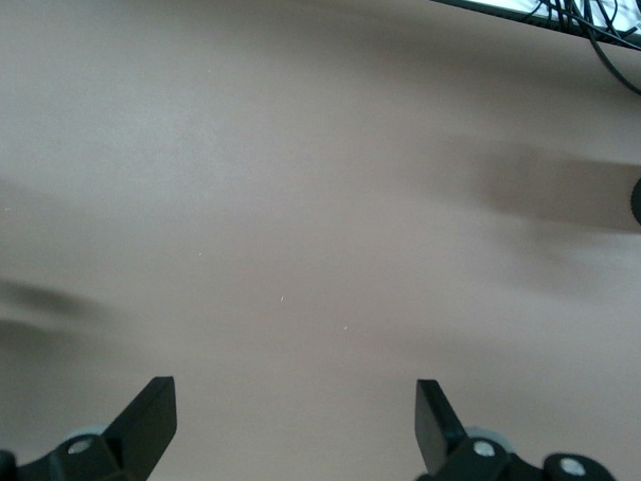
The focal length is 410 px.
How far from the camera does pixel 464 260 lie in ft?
1.86

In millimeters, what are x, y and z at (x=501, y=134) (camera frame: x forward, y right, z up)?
(561, 251, 147)

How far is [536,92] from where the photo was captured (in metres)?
0.56

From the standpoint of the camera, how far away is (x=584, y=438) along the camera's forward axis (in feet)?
1.87

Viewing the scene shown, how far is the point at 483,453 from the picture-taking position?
10.1 cm

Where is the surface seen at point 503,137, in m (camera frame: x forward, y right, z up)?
(0.561, 0.254, 0.143)

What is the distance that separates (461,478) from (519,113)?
0.57 metres

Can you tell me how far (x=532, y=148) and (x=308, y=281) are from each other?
1.183 feet

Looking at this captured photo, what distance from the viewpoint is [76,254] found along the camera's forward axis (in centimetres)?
57.7

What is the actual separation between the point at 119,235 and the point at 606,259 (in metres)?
0.68

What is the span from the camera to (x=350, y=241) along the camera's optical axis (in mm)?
569

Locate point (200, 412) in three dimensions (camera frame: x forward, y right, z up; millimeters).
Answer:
(580, -169, -244)

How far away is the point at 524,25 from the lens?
1.824 feet

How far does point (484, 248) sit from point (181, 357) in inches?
17.76

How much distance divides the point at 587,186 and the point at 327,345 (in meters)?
0.42

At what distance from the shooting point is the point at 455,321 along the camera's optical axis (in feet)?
1.87

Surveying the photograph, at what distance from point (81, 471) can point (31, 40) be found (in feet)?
2.20

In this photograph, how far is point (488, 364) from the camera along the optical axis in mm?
570
